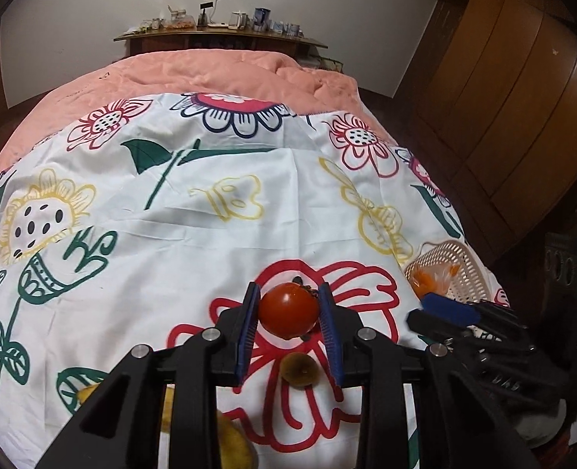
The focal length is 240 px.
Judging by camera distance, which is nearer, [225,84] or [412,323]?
[412,323]

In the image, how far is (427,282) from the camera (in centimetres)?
31.0

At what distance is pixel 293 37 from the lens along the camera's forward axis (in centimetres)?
172.3

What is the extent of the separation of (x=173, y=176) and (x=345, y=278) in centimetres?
21.9

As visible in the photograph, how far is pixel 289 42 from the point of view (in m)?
1.667

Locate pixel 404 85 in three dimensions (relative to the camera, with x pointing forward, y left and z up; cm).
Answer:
(252.4, -158.7, 201.9)

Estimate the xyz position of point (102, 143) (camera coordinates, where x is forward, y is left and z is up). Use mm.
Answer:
(302, 327, 158)

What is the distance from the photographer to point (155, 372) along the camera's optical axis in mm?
60

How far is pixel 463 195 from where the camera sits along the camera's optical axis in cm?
153.4

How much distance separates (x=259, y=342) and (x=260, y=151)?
230mm

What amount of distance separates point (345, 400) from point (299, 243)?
14.6cm

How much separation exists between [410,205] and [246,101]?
364 millimetres

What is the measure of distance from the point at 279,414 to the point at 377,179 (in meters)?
0.424

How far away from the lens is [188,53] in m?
0.704

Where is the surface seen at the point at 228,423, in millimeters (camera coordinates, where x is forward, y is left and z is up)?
(111, 37, -118)

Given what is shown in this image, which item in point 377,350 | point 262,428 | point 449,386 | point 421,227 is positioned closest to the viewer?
point 449,386

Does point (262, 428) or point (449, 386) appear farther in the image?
point (262, 428)

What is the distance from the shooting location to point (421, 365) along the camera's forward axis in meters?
0.063

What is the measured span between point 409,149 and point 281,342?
2.478m

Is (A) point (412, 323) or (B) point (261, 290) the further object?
(B) point (261, 290)

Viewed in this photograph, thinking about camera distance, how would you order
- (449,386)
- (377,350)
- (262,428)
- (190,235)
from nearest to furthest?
(449,386) < (377,350) < (262,428) < (190,235)

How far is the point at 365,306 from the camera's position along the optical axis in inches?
7.80

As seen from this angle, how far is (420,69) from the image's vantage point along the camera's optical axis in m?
2.175
